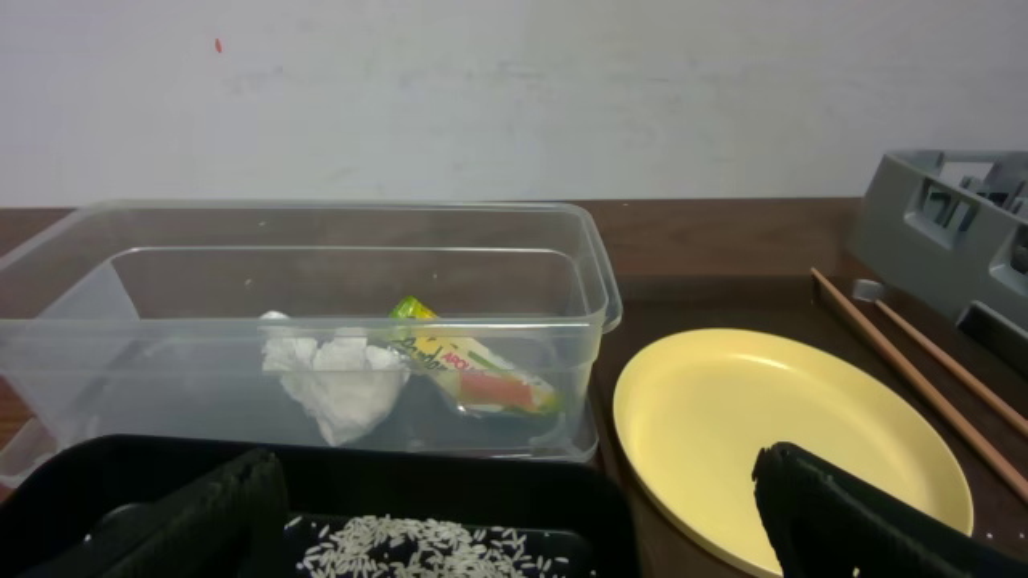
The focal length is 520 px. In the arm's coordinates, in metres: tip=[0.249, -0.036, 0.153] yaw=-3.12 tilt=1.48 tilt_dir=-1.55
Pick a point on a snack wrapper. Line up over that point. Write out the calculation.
Snack wrapper: at (476, 376)
Spot straight below the gripper: below the picture
Offset right in the picture: about -0.015 m
Offset up in the picture: about 0.135 m
Picture right, in the arm's axes = (cos(yaw), sin(yaw)) = (cos(-3.12), sin(-3.12)) = (-1.000, -0.022)
Picture up, in the arm's axes = (-sin(yaw), cos(yaw)) = (0.022, -1.000)
Move = offset right * picture right + offset up * picture up = -0.015 * (-1.000, -0.022) + 0.135 * (0.022, -1.000) = (0.018, -0.135) m
Goal = tip + move = (0.249, -0.036) + (0.018, -0.135) = (0.267, -0.171) m
Distance to move = sqrt(0.018^2 + (-0.135)^2) = 0.136 m
Lined up before moving (within 0.02 m)? 0.136 >= 0.02, so no
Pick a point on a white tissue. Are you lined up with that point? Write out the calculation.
White tissue: at (344, 376)
Spot straight below the gripper: below the picture
Offset right in the picture: about -0.079 m
Offset up in the picture: about 0.133 m
Picture right, in the arm's axes = (cos(yaw), sin(yaw)) = (cos(-3.12), sin(-3.12)) = (-1.000, -0.022)
Picture up, in the arm's axes = (-sin(yaw), cos(yaw)) = (0.022, -1.000)
Move = offset right * picture right + offset up * picture up = -0.079 * (-1.000, -0.022) + 0.133 * (0.022, -1.000) = (0.082, -0.131) m
Goal = tip + move = (0.249, -0.036) + (0.082, -0.131) = (0.331, -0.167) m
Distance to move = sqrt(0.082^2 + (-0.131)^2) = 0.155 m
Lined up (within 0.02 m)? 0.155 >= 0.02, so no
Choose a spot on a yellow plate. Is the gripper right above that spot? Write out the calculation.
Yellow plate: at (726, 392)
Spot straight below the gripper: below the picture
Offset right in the picture: about 0.147 m
Offset up in the picture: about 0.196 m
Picture right, in the arm's axes = (cos(yaw), sin(yaw)) = (cos(-3.12), sin(-3.12)) = (-1.000, -0.022)
Picture up, in the arm's axes = (-sin(yaw), cos(yaw)) = (0.022, -1.000)
Move = offset right * picture right + offset up * picture up = 0.147 * (-1.000, -0.022) + 0.196 * (0.022, -1.000) = (-0.143, -0.199) m
Goal = tip + move = (0.249, -0.036) + (-0.143, -0.199) = (0.106, -0.235) m
Distance to move = sqrt((-0.143)^2 + (-0.199)^2) = 0.245 m
Lined up (within 0.02 m)? 0.245 >= 0.02, so no
